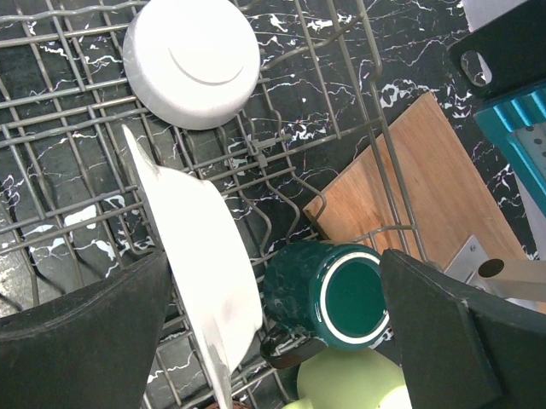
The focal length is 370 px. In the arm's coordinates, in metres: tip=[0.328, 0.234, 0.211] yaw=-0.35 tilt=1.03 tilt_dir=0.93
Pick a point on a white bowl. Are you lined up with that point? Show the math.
White bowl: at (189, 42)
Spot straight below the gripper: (232, 252)
Error right in the image ≈ -0.013 m
Error up in the image ≈ 0.149 m
Image right, in the arm's axes = (cos(yaw), sin(yaw)) = (cos(-0.35), sin(-0.35)) = (0.939, -0.343)
Image up, in the arm's axes = (-sin(yaw), cos(yaw)) = (0.343, 0.939)
Move = error right · image right + error up · image up = -0.013 · (0.939, -0.343) + 0.149 · (0.343, 0.939) = (0.039, 0.144) m
Target = tip + move = (0.328, 0.234) + (0.039, 0.144) = (0.367, 0.378) m
Distance to move = √(0.039² + 0.144²) = 0.149 m
Lined up (within 0.02 m)? 0.149 ≥ 0.02, so no
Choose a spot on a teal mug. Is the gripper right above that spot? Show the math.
Teal mug: at (322, 283)
Spot straight below the gripper: (232, 252)
Error right in the image ≈ 0.082 m
Error up in the image ≈ -0.024 m
Image right, in the arm's axes = (cos(yaw), sin(yaw)) = (cos(-0.35), sin(-0.35)) = (0.939, -0.343)
Image up, in the arm's axes = (-sin(yaw), cos(yaw)) = (0.343, 0.939)
Move = error right · image right + error up · image up = 0.082 · (0.939, -0.343) + (-0.024) · (0.343, 0.939) = (0.069, -0.051) m
Target = tip + move = (0.328, 0.234) + (0.069, -0.051) = (0.397, 0.183) m
Distance to move = √(0.069² + (-0.051)²) = 0.086 m
Lined up (within 0.02 m)? 0.086 ≥ 0.02, so no
